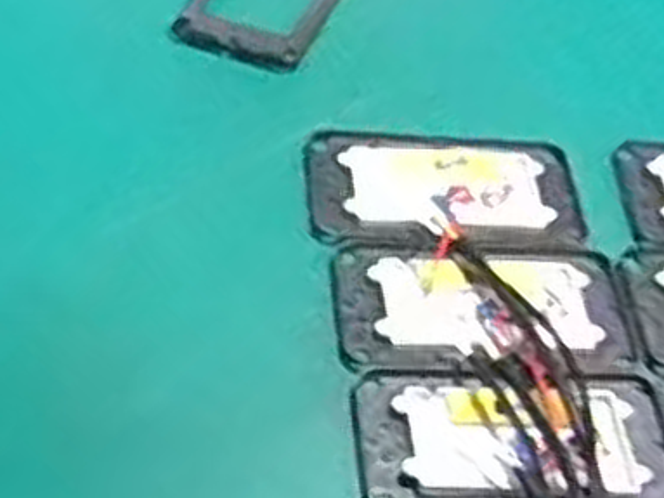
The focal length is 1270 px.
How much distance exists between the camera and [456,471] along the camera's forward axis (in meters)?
0.612

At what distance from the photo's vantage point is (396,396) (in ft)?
2.112

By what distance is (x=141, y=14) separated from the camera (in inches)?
33.79

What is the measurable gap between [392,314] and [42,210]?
0.674 feet

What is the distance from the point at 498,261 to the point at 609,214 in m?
0.092

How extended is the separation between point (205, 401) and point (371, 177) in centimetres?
18.0

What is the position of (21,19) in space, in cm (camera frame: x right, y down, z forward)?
(-20.1, -14.8, 82.7)

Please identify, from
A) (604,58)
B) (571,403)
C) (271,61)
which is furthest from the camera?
(604,58)

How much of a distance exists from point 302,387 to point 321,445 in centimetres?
3.5

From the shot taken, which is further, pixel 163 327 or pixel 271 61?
pixel 271 61

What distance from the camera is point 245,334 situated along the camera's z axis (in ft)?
2.186

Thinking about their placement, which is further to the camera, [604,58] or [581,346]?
[604,58]

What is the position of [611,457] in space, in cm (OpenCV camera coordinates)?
(13.8, 10.3, 63.0)

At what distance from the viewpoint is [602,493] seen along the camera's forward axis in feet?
1.994

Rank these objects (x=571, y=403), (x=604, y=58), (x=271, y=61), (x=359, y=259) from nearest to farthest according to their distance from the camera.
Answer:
(x=571, y=403) → (x=359, y=259) → (x=271, y=61) → (x=604, y=58)

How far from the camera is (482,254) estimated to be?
71.9cm

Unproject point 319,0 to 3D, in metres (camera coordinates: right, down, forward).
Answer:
(-0.009, -0.168, 0.884)

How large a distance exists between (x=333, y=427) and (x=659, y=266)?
0.747ft

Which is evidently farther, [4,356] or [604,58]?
[604,58]

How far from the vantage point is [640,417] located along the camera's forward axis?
65.3 centimetres

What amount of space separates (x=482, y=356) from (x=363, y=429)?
7.7cm

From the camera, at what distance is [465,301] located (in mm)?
687

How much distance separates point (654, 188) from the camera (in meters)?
0.781
